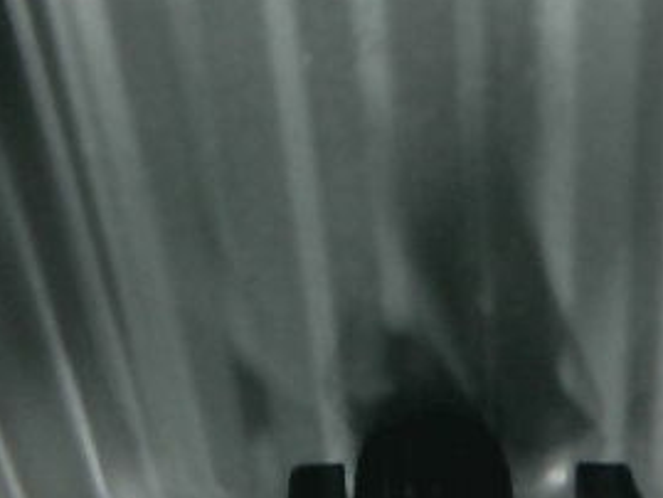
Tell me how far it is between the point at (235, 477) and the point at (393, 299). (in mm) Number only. 40
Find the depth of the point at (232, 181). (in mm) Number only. 136
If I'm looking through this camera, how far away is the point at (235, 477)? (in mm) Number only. 167
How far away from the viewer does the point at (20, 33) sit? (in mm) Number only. 125
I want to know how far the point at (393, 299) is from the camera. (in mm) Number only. 145
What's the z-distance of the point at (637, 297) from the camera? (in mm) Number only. 141
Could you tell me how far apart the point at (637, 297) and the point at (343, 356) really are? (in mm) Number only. 38
